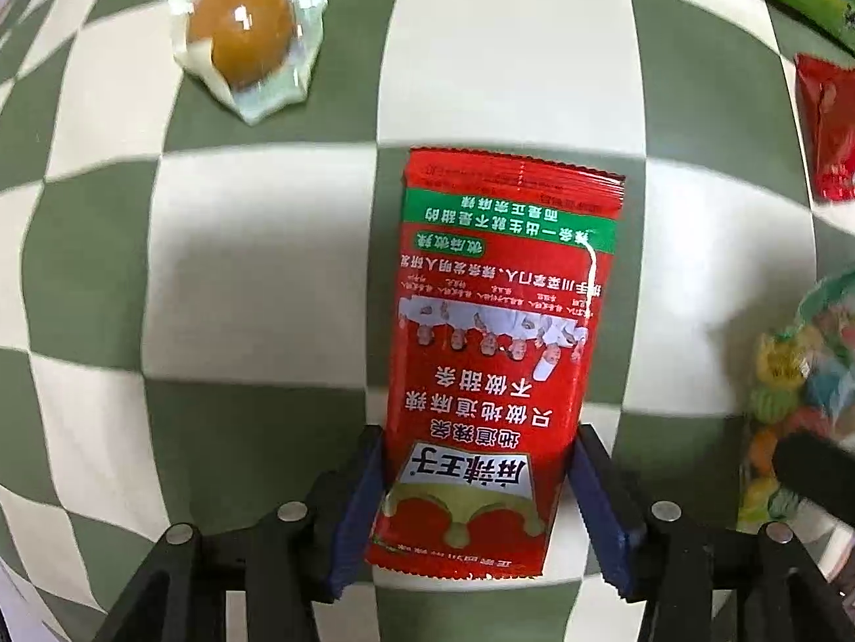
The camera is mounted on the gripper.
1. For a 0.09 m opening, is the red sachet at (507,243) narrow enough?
Yes.
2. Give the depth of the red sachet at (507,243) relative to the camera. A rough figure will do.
About 9 cm.
